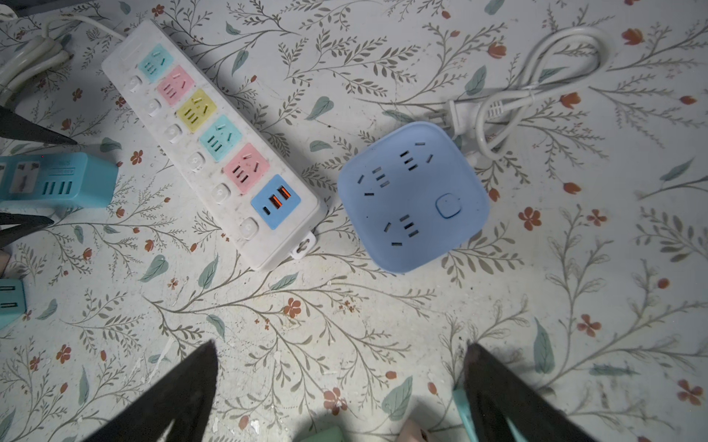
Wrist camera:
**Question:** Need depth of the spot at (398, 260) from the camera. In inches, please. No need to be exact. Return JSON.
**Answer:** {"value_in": 7}

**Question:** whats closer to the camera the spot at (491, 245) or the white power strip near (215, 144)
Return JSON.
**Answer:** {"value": "spot at (491, 245)"}

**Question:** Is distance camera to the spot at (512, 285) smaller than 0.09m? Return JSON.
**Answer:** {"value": false}

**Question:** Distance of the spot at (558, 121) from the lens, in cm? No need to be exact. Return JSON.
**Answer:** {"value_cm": 21}

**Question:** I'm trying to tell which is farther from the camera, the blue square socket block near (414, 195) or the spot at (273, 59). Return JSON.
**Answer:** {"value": "spot at (273, 59)"}

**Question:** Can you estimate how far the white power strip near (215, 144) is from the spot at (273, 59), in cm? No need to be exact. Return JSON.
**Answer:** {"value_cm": 12}

